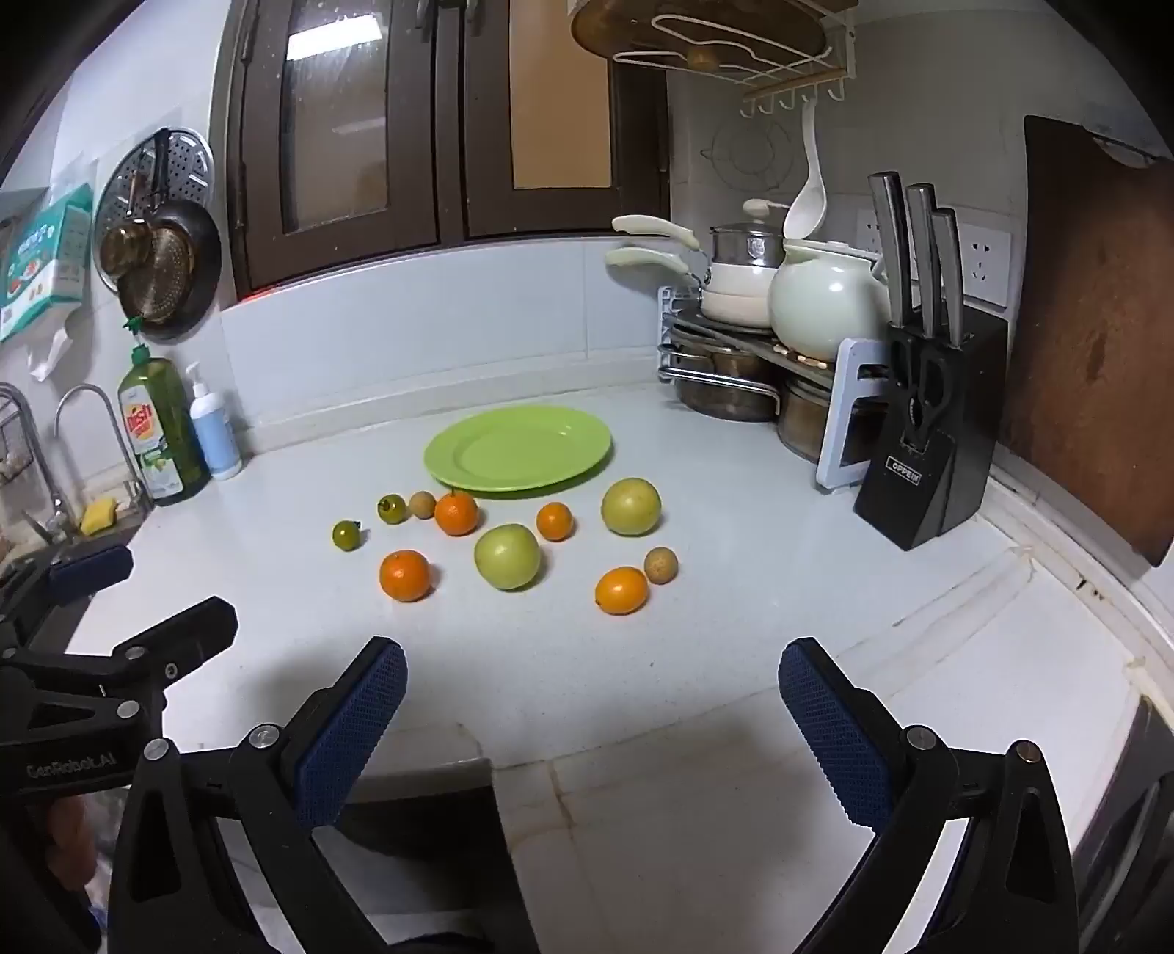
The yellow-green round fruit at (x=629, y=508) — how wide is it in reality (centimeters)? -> about 5.0 cm
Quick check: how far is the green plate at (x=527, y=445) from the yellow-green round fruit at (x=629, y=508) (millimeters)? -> about 219 mm
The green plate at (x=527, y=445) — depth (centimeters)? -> about 54.8 cm
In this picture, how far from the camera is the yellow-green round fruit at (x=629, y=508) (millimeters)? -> about 374 mm
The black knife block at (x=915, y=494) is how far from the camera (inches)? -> about 13.4 in
